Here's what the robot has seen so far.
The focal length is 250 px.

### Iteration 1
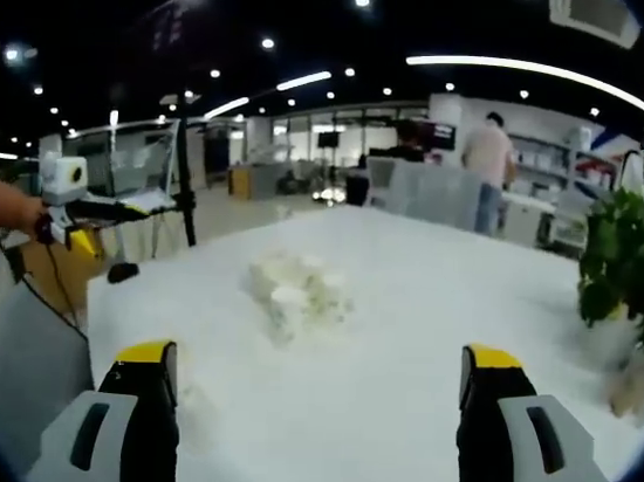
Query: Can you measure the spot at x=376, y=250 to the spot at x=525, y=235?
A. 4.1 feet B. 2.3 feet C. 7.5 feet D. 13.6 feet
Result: C. 7.5 feet
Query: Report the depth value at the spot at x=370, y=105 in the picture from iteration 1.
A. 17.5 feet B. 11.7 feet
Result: A. 17.5 feet

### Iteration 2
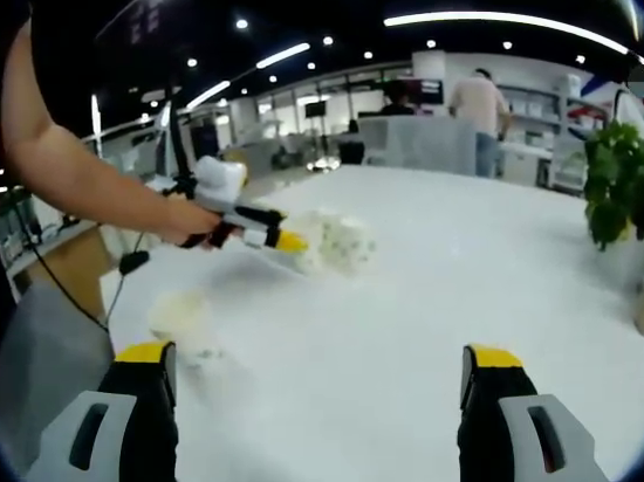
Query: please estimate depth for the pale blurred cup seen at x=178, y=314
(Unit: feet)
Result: 0.7 feet
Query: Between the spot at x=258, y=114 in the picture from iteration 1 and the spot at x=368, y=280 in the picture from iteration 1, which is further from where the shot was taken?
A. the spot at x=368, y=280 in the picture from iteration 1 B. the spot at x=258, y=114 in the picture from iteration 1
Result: B. the spot at x=258, y=114 in the picture from iteration 1
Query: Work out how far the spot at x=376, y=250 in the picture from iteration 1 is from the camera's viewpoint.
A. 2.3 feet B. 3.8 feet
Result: A. 2.3 feet
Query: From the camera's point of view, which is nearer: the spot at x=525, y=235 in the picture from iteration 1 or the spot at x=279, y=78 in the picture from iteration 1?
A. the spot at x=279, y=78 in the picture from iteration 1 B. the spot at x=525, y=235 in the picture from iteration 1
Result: B. the spot at x=525, y=235 in the picture from iteration 1
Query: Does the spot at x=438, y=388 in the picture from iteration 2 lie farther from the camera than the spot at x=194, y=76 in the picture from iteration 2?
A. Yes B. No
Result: B. No
